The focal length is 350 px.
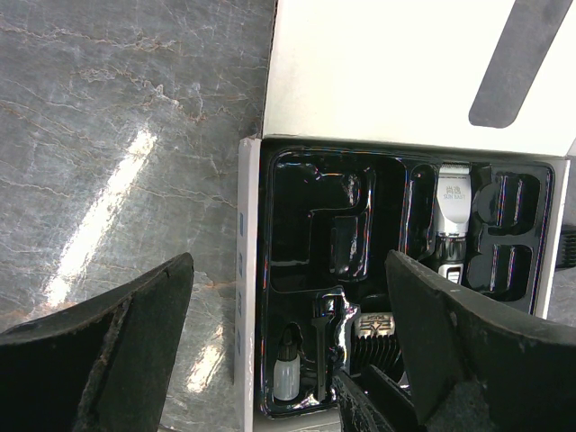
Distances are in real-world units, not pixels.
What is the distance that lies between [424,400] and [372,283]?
186 mm

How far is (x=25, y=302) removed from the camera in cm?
24.1

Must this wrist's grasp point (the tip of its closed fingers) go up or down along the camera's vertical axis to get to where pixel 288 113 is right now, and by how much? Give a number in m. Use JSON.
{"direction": "up", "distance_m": 0.079}

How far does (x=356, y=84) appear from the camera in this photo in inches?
8.24

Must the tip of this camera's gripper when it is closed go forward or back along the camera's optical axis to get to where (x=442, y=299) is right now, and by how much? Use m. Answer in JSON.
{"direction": "back", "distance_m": 0.055}

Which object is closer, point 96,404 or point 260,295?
point 96,404

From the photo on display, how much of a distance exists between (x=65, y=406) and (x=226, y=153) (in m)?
0.216

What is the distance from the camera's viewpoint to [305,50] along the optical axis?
0.191 metres

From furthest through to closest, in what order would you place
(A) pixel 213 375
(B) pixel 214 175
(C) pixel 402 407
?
(A) pixel 213 375, (B) pixel 214 175, (C) pixel 402 407

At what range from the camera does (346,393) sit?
219 mm

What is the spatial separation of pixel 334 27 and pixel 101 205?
191 millimetres

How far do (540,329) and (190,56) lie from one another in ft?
0.838

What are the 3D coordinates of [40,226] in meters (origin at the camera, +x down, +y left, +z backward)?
(0.006, 0.171, -0.236)

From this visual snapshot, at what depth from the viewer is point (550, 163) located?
0.292m

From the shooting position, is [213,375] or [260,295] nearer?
[260,295]

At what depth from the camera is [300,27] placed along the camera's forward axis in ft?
0.606

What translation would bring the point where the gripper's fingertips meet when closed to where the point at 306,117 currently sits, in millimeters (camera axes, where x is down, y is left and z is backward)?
(-78, -10, -61)

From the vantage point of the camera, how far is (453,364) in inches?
3.45

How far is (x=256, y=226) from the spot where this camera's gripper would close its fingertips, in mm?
78

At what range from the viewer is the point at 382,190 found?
0.916 ft

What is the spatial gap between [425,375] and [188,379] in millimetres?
234

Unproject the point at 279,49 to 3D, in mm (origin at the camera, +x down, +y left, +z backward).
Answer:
(-89, 7, -187)

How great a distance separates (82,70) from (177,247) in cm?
13.5

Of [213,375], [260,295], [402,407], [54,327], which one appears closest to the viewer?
[54,327]

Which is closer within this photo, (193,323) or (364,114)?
(364,114)

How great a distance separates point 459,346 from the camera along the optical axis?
84 mm

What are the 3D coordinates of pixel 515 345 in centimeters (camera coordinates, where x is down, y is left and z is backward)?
(2.3, -4.0, -6.3)
